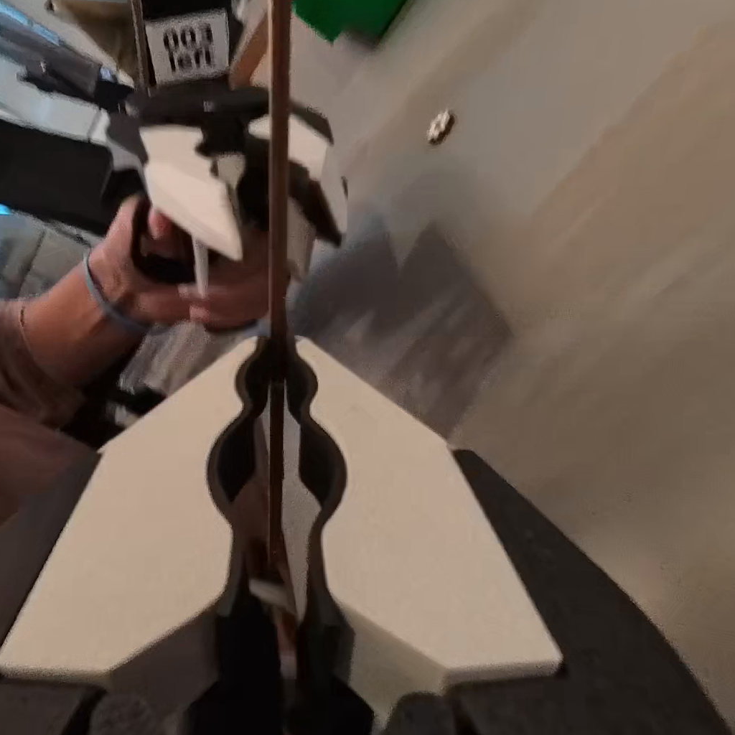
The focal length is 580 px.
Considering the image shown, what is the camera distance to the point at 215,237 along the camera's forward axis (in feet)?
0.620

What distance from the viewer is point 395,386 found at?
241 millimetres

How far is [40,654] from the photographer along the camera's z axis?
2.30 inches

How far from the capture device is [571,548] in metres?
0.082

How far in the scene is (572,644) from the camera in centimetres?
6.8

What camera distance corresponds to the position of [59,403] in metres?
0.424

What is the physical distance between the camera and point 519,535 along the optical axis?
0.271 feet

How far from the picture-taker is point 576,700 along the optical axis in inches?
2.47

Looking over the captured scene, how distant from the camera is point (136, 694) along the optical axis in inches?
2.29
